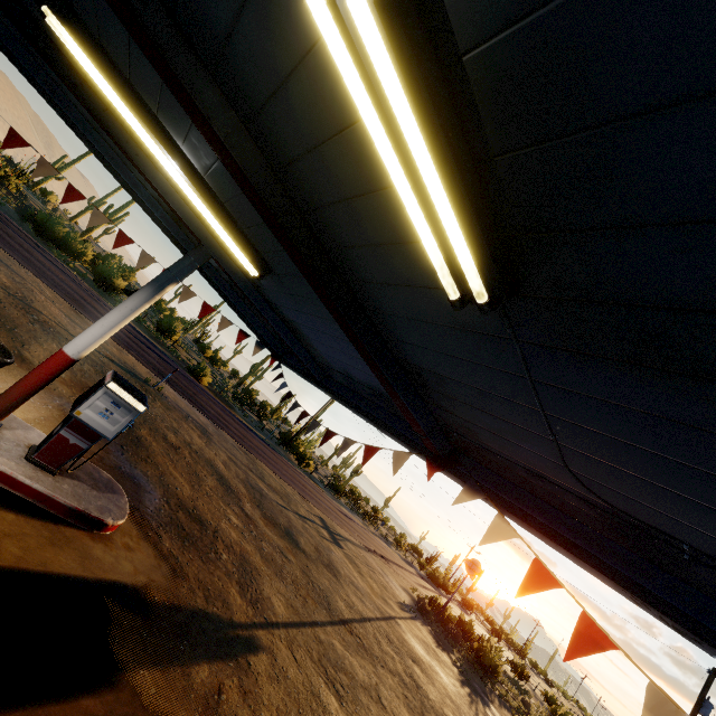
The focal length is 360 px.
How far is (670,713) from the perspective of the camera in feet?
7.18

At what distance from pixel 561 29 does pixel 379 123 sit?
620 mm

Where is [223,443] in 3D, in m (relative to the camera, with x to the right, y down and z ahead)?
(-5.91, 3.75, 15.70)

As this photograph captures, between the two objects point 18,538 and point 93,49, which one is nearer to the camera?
point 93,49

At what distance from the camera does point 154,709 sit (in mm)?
3885

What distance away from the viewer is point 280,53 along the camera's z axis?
1.74 m

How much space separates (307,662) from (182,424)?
8.68 m

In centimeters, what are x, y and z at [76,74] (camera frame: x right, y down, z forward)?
(-358, -361, 455)

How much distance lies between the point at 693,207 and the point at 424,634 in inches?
843

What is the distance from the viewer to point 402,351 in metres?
3.41

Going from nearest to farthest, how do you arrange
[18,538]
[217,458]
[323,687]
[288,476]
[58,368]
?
[18,538]
[58,368]
[323,687]
[217,458]
[288,476]

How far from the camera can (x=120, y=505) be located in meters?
6.02

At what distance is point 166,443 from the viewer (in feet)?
33.6

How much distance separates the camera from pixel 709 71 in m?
0.81

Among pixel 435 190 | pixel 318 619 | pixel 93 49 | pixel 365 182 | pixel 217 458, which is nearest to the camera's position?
pixel 435 190

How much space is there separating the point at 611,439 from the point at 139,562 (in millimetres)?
6621

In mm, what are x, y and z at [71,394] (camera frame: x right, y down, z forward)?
(-6494, 823, 8102)

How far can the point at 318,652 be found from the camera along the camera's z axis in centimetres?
782

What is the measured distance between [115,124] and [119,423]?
423 cm

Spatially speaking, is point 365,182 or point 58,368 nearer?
point 365,182

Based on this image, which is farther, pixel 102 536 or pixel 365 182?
pixel 102 536

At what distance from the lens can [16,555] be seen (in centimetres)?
400

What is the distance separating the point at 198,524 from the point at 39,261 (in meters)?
14.5
